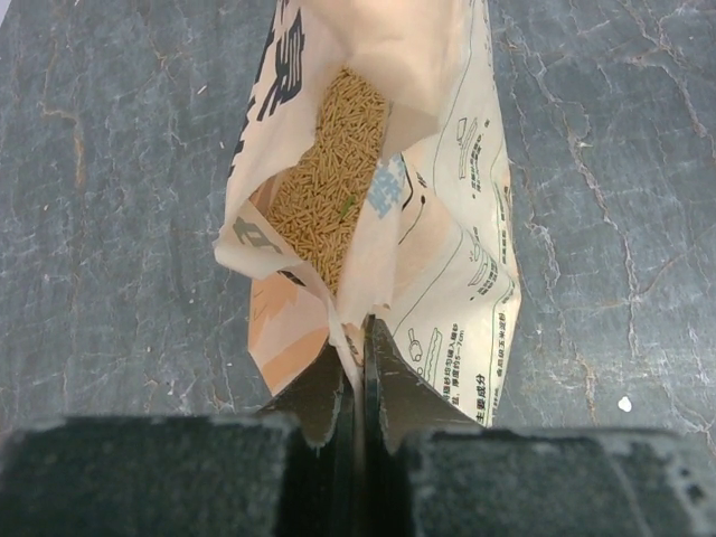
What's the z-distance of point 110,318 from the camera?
13.5 in

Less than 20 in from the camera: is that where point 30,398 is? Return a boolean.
true

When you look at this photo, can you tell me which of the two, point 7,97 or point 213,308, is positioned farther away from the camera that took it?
point 7,97

